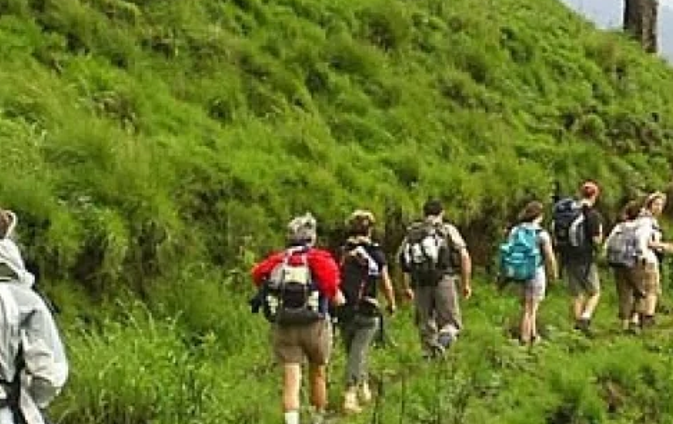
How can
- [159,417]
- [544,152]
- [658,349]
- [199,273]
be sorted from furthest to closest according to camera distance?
[544,152] → [658,349] → [199,273] → [159,417]

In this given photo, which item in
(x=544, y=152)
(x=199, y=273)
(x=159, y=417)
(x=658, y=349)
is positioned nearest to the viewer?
(x=159, y=417)

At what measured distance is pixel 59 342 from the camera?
514 cm

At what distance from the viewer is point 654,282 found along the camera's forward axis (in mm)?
13812

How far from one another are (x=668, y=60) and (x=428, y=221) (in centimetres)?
1270

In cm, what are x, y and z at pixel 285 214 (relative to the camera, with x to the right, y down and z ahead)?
(-47, 3, 1202)

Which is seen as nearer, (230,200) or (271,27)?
(230,200)

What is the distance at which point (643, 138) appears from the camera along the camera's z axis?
18.1m

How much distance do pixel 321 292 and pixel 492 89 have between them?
8280mm

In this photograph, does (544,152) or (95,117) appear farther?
(544,152)

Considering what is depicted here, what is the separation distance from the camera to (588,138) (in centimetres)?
1713

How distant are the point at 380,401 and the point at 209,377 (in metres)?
1.30

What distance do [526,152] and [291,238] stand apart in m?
7.15

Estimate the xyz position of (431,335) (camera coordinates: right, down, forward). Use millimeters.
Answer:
(870, 1124, 11451)

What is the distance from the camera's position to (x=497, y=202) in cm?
1470

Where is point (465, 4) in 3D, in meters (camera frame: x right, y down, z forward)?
(1.88, -3.03, 18.35)

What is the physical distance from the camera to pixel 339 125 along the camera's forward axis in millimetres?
14194

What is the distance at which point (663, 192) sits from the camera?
1732cm

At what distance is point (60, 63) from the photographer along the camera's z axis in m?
12.2

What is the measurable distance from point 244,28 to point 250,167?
120 inches

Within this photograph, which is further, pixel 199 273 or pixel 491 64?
pixel 491 64

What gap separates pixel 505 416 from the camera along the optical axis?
1039 cm

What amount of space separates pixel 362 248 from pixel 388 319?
8.04ft
